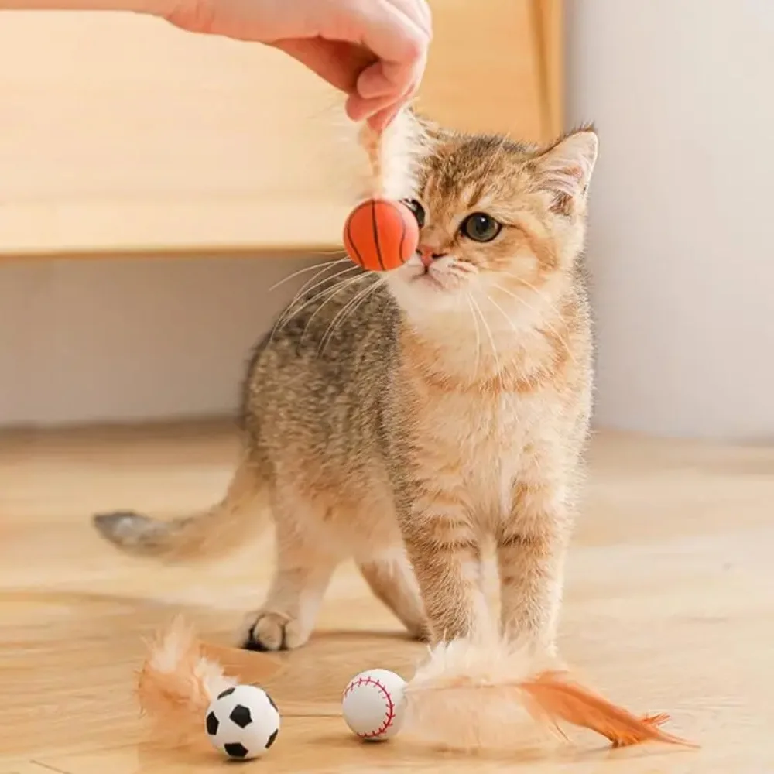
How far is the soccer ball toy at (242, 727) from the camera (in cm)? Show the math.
Edges: (242, 684), (242, 760)
Actual size ≈ 3.1 cm
Apparent size = 760 - 684 = 76 px
Focal length ≈ 2190 px
Depth = focal length × actual size / apparent size = 2190 × 3.1 / 76 = 89.3 cm
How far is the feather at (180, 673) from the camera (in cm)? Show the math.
Edges: (137, 672), (204, 735)
Actual size ≈ 3.8 cm
Apparent size = √((204 - 137)² + (735 - 672)²) = 92 px
Depth = focal length × actual size / apparent size = 2190 × 3.8 / 92 = 90.5 cm
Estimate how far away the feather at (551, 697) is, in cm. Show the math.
Edges: (400, 737), (681, 738)
Actual size ≈ 11.4 cm
Apparent size = √((681 - 400)² + (738 - 737)²) = 281 px
Depth = focal length × actual size / apparent size = 2190 × 11.4 / 281 = 88.8 cm
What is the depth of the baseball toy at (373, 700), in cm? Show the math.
Edges: (373, 668), (373, 741)
Actual size ≈ 3.0 cm
Apparent size = 741 - 668 = 73 px
Depth = focal length × actual size / apparent size = 2190 × 3.0 / 73 = 90.0 cm
